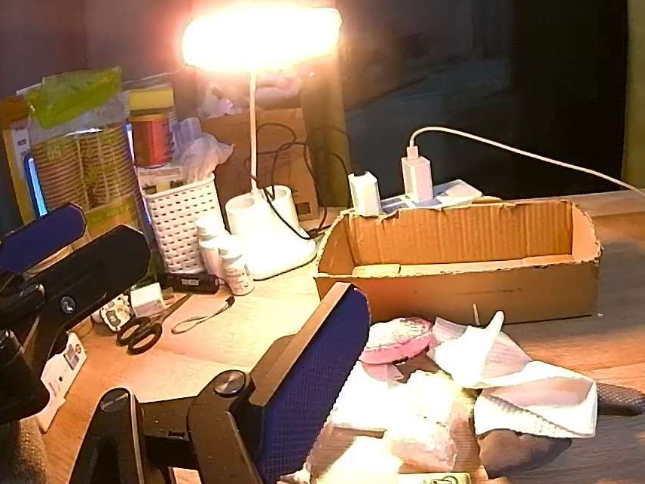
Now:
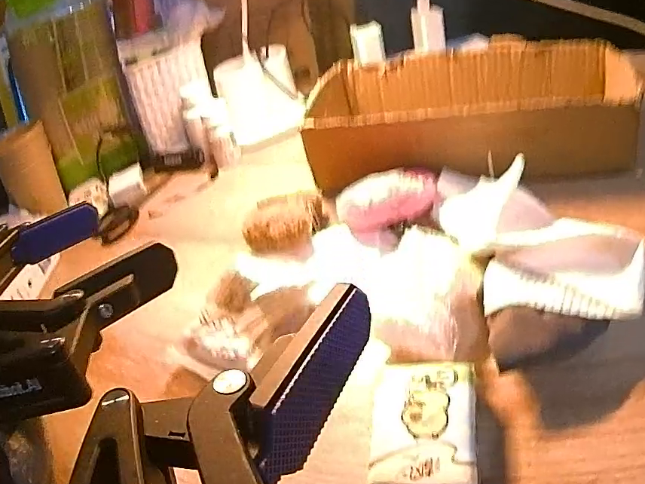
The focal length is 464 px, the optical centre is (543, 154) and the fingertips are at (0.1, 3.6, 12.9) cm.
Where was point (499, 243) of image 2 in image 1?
[485, 383]
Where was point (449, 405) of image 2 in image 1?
out of view
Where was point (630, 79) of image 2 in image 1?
[591, 238]
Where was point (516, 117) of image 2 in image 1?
[496, 276]
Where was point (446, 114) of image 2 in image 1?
[437, 271]
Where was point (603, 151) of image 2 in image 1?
[569, 301]
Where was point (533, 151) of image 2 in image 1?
[510, 304]
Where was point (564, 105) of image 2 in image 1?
[536, 264]
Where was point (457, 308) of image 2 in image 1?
[454, 431]
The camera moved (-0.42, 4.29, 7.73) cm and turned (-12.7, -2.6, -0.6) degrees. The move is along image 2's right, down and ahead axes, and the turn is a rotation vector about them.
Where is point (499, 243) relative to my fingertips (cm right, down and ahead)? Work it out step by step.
Same point in image 1: (485, 383)
Lens distortion: too large to triangulate
Depth ≈ 24.9 cm
Right of the camera = (x − centre x) × depth / focal length = (499 − 543) × 24.9 / 464 = -2.4 cm
Down from the camera = (y − centre y) × depth / focal length = (243 − 154) × 24.9 / 464 = 4.8 cm
Offset = (right, down, depth) − fingertips = (-2.4, 4.8, 24.9) − (0.1, 3.6, 12.9) = (-2.5, 1.2, 12.0) cm
Would the fingertips close on that exact spot? no
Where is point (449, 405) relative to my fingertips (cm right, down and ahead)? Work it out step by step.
Same point in image 1: out of view, so can't triangulate
Depth ≈ 17.6 cm
Right of the camera ≈ -4.1 cm
Down from the camera ≈ 10.8 cm
Offset = (right, down, depth) − fingertips = (-4.1, 10.8, 17.6) − (0.1, 3.6, 12.9) = (-4.2, 7.2, 4.7) cm
Would the fingertips close on that exact spot? no
